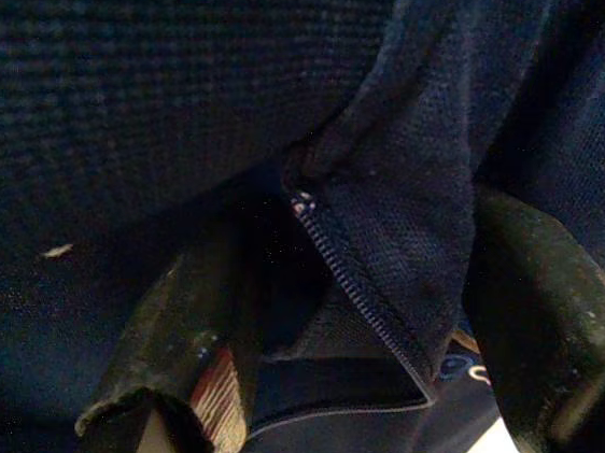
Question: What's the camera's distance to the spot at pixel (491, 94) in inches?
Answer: Approx. 2.8 in

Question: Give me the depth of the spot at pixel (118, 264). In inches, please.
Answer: Approx. 3.6 in

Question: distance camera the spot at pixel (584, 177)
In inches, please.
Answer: Approx. 3.2 in

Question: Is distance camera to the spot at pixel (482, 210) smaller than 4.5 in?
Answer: Yes

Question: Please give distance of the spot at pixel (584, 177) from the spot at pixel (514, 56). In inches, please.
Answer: Approx. 1.2 in

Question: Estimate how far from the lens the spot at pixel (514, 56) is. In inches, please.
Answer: Approx. 2.7 in

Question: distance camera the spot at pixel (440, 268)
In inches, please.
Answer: Approx. 2.9 in

